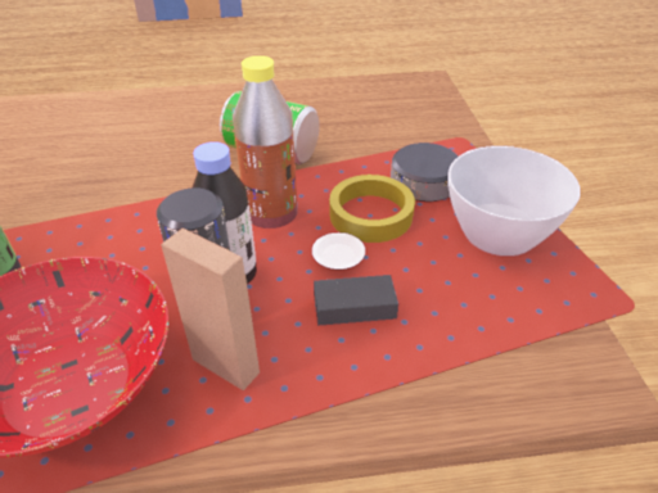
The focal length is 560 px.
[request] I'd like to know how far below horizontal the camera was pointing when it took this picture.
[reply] 42°
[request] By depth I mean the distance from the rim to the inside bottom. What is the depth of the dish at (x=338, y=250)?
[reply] 0.7 cm
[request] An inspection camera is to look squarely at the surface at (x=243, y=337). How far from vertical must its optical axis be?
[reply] 90°
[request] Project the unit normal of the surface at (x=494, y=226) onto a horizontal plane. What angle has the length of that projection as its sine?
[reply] 76°
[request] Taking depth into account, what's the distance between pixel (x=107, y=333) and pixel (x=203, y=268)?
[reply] 17.7 cm
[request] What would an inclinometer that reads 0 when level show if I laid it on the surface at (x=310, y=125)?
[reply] 90°
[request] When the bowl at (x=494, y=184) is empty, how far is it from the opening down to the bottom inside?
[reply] 6.3 cm
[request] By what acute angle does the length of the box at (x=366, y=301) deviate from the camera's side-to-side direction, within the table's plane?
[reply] 6°
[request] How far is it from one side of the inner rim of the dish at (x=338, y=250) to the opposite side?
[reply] 4.7 cm
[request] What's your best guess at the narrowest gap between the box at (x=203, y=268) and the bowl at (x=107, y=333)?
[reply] 0.9 cm
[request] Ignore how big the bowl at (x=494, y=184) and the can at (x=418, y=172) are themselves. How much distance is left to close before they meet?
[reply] 2.0 cm
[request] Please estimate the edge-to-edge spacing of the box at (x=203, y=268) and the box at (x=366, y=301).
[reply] 7.2 cm
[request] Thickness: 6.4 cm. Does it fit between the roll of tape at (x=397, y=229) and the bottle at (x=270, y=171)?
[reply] no
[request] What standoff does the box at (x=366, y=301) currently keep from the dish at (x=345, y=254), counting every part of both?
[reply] 2.7 cm
